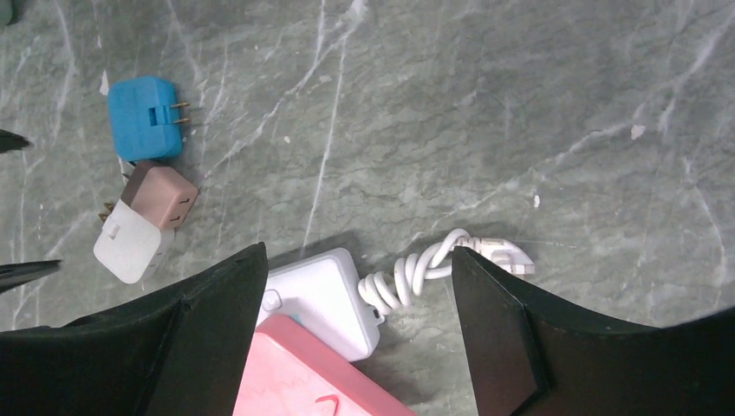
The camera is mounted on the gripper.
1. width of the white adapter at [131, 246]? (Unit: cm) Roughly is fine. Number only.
6
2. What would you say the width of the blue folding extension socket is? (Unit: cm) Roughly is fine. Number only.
6
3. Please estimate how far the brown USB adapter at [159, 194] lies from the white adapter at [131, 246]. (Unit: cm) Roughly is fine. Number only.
6
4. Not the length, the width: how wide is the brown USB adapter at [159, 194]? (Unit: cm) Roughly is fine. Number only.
5
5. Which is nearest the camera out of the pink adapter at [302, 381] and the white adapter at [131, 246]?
pink adapter
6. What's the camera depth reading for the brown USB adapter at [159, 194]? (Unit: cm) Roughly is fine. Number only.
29
